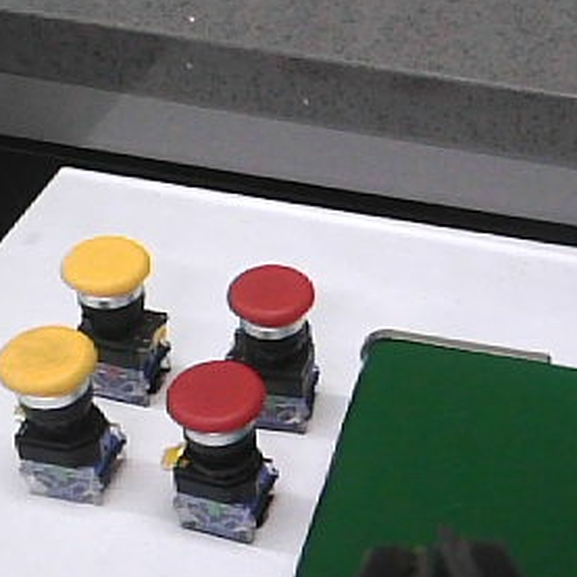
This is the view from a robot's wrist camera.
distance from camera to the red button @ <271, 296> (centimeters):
44.4
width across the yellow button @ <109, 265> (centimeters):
3.6
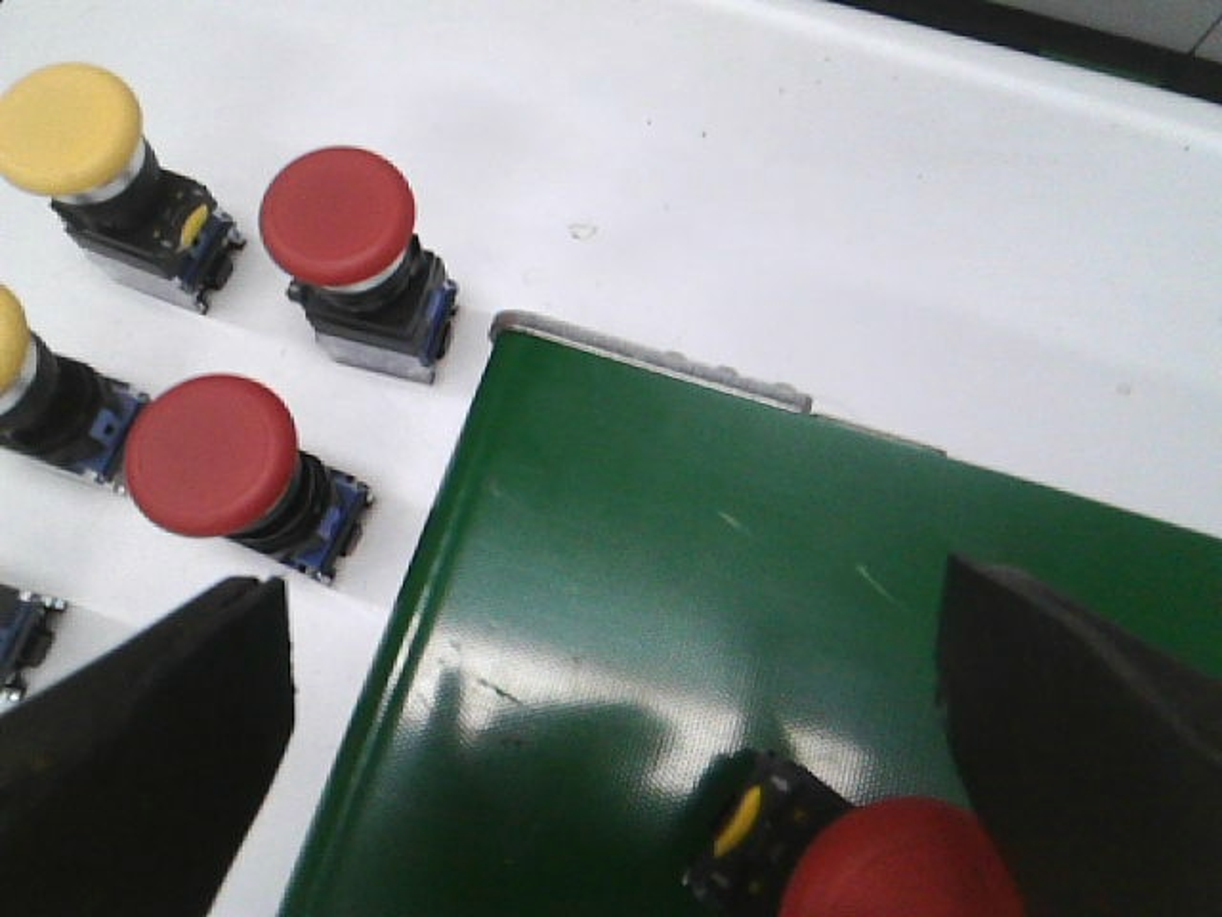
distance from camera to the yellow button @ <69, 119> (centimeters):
24.0
